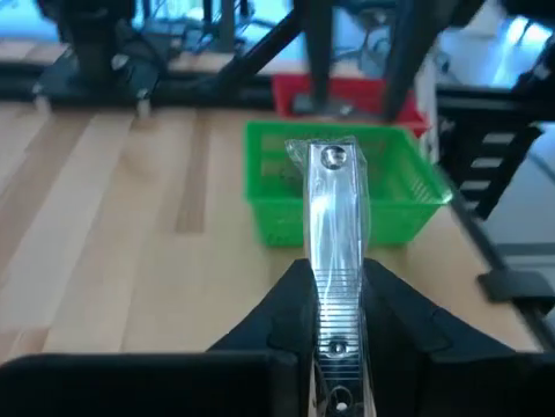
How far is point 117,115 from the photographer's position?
444 millimetres

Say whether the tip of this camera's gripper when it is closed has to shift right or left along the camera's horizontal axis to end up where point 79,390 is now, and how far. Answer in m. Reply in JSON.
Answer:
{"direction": "left", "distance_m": 0.037}

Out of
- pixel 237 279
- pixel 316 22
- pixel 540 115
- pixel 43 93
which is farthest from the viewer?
pixel 540 115

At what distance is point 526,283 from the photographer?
276mm

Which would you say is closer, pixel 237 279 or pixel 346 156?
pixel 346 156

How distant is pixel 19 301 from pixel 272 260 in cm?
16.8

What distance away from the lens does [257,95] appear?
469 mm

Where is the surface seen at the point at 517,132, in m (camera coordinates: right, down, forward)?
(0.346, -0.109, 0.513)

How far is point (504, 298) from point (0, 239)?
0.379 m

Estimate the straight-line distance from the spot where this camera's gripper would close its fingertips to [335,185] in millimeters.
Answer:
27

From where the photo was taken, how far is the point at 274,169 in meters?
0.357

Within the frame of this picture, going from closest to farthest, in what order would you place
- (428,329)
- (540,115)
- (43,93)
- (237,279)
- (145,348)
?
(428,329) → (145,348) → (237,279) → (43,93) → (540,115)

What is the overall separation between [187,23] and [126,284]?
114.14 inches

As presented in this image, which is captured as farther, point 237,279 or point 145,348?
point 237,279

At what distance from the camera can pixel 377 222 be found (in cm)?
28.1

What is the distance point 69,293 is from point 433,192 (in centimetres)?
27.0

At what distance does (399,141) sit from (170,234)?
22.0 centimetres

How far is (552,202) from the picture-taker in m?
1.805

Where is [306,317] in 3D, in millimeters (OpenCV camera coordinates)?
(6, 21, 72)

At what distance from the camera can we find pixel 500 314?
263 mm

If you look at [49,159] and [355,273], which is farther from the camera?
[49,159]

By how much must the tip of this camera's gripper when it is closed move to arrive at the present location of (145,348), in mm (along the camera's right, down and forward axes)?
(-98, 65, 124)

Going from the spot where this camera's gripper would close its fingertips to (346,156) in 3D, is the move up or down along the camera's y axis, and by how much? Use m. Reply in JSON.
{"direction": "up", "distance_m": 0.036}

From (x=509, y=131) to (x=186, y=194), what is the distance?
1.495 feet

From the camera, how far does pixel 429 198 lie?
0.288 meters

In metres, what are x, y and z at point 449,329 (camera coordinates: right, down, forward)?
(0.030, 0.021, 0.063)

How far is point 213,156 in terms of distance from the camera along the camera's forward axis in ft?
1.288
